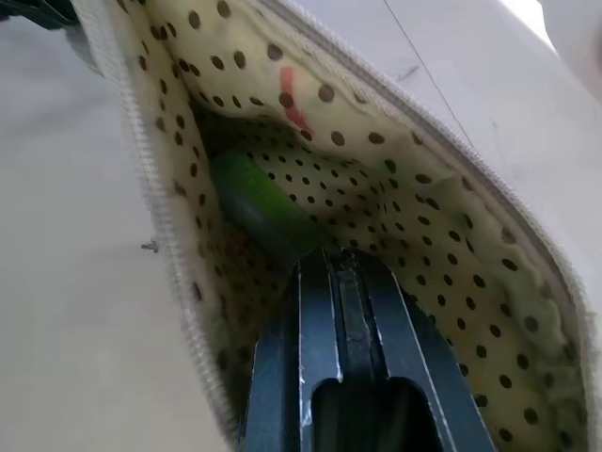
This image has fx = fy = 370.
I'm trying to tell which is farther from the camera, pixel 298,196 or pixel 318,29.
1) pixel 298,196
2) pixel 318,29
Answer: 1)
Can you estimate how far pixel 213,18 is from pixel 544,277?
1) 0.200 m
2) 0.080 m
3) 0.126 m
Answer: 2)
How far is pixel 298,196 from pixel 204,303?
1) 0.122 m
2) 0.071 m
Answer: 2)
